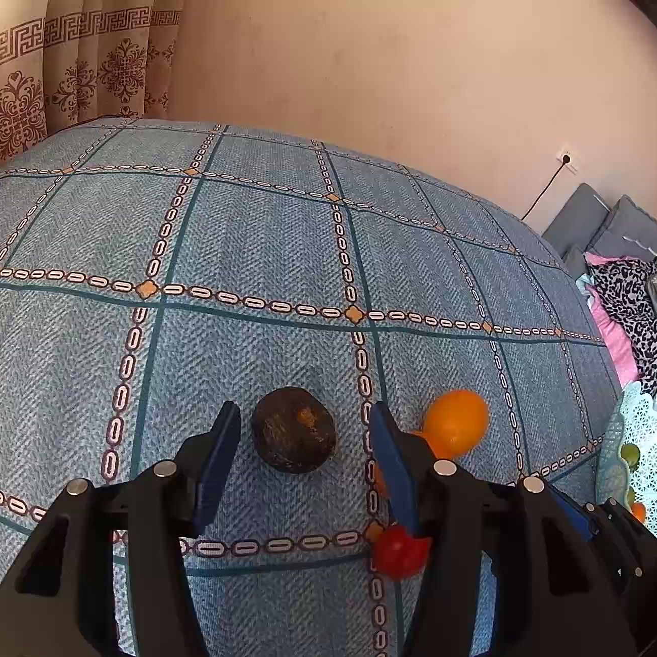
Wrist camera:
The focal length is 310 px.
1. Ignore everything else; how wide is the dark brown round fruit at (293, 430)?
3.9cm
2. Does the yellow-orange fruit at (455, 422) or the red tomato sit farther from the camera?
The yellow-orange fruit
